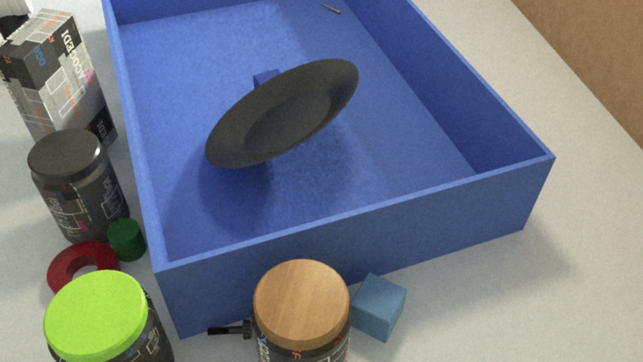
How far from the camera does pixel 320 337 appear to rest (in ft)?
1.33

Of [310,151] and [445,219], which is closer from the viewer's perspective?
[445,219]

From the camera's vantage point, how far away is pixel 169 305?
19.51 inches

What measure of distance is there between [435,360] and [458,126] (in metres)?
0.31

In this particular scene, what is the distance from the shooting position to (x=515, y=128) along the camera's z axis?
0.59m

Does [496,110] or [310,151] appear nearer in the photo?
[496,110]

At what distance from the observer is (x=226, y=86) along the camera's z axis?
81.1 centimetres

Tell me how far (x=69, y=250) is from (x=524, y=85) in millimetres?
658

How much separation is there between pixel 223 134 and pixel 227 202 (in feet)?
0.31

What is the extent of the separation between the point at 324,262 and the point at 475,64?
47.9 cm

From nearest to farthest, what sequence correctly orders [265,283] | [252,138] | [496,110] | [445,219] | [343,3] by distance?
[265,283] → [445,219] → [496,110] → [252,138] → [343,3]

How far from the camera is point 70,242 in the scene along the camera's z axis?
0.61 metres

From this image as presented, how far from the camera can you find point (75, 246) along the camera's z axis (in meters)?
0.60

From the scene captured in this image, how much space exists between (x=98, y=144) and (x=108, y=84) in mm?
289

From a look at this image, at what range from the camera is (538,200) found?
2.201ft

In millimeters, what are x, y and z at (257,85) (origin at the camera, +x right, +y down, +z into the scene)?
(-89, -132, 765)

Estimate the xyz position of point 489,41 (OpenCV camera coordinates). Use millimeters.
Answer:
(277, -229, 902)

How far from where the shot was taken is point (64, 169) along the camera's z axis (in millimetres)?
536

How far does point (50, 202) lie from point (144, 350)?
21.0cm

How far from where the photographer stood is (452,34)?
0.92 metres

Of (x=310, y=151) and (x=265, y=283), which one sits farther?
(x=310, y=151)

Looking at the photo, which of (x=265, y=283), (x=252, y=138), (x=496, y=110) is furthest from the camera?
(x=252, y=138)

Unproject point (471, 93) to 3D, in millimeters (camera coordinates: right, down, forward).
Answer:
(180, -105, 658)
